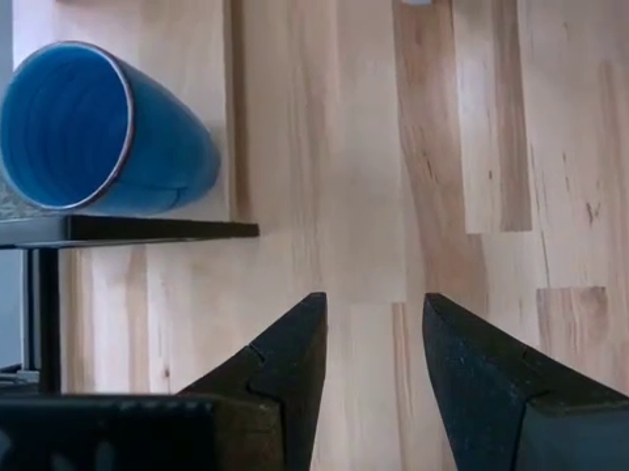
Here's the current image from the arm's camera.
Query: How far left/right must the TCP travel to sit in line with the blue mug at pixel x=92, y=131? I need it in inches.
Result: left: 6.5
Query: Tell me whether the jaws would still fall short of the blue mug at pixel x=92, y=131 once pushed 10 inches along their axis. True or false?
Result: false
Query: In the gripper's own coordinates, how far up or down is the blue mug at pixel x=92, y=131 from its approach axis? I need it in inches.
Result: up: 1.1
